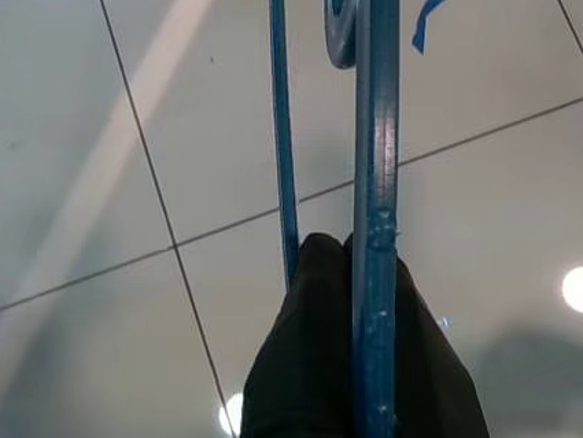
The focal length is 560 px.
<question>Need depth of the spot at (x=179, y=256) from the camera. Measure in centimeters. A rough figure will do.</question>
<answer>68 centimeters</answer>
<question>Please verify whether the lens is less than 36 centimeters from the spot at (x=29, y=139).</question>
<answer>no</answer>
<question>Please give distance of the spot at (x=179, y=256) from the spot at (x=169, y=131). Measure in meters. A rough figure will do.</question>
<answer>0.15 meters</answer>
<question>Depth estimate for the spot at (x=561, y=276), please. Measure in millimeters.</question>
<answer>612 millimeters</answer>
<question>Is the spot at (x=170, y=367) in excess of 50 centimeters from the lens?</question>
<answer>yes</answer>
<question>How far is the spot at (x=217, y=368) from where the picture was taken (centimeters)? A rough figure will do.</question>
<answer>66 centimeters</answer>
